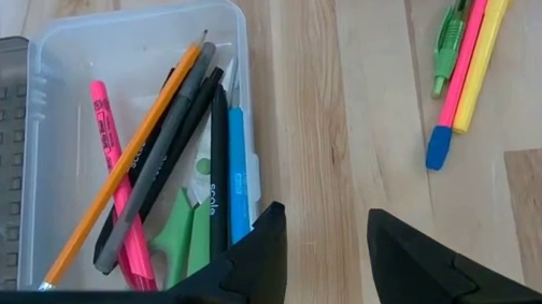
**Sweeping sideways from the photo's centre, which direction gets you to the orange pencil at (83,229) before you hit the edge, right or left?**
left

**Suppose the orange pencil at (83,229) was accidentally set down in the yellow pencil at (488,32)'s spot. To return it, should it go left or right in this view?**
left

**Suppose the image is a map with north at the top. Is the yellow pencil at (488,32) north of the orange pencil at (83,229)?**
yes

